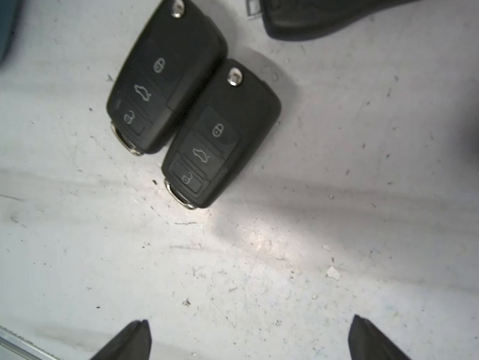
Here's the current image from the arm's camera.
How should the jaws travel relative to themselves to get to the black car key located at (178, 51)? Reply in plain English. Move the gripper 3.0 cm left, 9.7 cm up and 5.1 cm forward.
